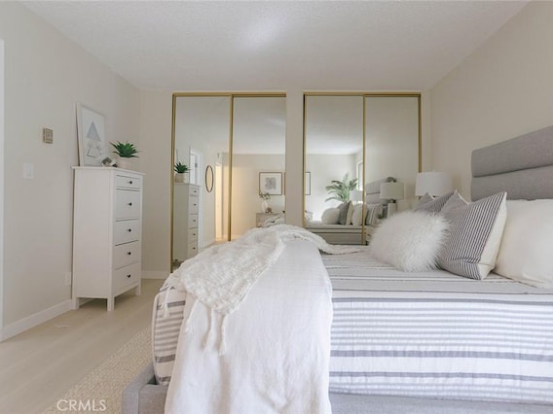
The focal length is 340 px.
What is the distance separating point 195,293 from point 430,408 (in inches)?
33.2

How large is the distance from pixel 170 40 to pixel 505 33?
2.82 metres

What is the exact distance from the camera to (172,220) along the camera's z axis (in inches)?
180

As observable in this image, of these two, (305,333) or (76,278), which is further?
(76,278)

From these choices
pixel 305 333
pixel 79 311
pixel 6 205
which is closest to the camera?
pixel 305 333

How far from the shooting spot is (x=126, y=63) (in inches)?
144

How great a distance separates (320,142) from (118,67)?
2517mm

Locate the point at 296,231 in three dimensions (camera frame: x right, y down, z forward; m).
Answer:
(0.13, 0.16, 2.22)

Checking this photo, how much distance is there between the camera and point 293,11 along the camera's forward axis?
2.57 m

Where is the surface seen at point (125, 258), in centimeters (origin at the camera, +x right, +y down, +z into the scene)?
(-147, 50, 334)

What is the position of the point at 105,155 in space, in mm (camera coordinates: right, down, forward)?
(-1826, -558, 3684)

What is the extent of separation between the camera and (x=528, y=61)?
238cm

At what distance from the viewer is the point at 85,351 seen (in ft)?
7.36

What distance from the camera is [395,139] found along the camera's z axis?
4.36 m

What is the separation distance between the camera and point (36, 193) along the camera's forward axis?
273 centimetres

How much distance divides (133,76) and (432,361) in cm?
419

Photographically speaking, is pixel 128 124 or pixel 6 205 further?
pixel 128 124

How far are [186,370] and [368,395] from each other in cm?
60

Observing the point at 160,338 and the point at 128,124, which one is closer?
the point at 160,338

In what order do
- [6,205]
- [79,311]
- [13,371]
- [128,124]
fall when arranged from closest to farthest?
[13,371] → [6,205] → [79,311] → [128,124]

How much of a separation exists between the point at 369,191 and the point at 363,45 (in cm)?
192

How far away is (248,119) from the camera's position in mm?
4557

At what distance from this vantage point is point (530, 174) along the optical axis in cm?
204
